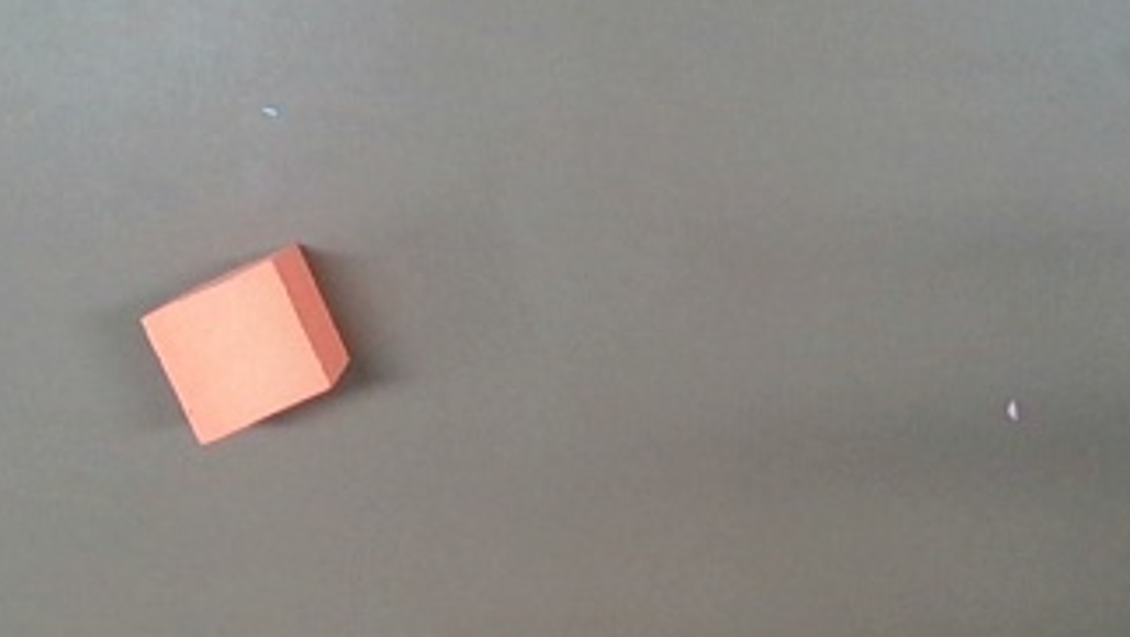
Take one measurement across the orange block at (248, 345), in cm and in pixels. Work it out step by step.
Actual span ~ 6.0 cm
Endpoints: (220, 281), (279, 412)
Span in the image = sqrt((279 - 220)**2 + (412 - 281)**2) = 144 px
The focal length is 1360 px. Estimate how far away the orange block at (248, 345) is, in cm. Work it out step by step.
Distance from the camera = focal length * actual span / span in the image = 1360 * 6.0 / 144 = 56.7 cm
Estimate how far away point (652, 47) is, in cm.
59.8
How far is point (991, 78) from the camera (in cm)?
59.6
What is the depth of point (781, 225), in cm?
61.1
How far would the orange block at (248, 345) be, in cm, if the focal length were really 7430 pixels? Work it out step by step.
Distance from the camera = focal length * actual span / span in the image = 7430 * 6.0 / 144 = 309.6 cm
